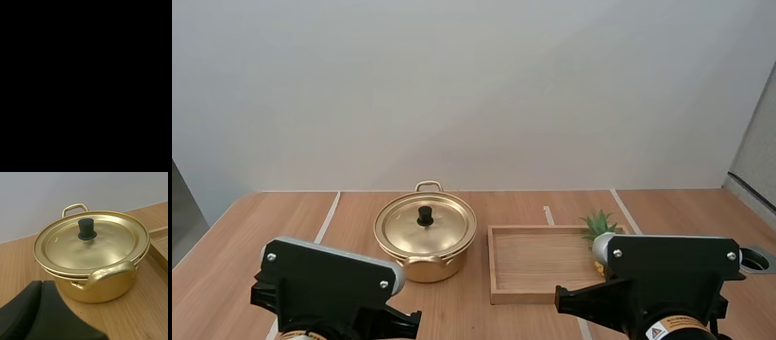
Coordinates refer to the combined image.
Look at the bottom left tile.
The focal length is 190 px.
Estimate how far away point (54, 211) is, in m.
0.478
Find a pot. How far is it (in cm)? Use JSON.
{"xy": [100, 289], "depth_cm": 24.4}
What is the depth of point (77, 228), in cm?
32.7
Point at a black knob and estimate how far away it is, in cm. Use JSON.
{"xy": [87, 228], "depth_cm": 27.0}
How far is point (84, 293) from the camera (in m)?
0.253
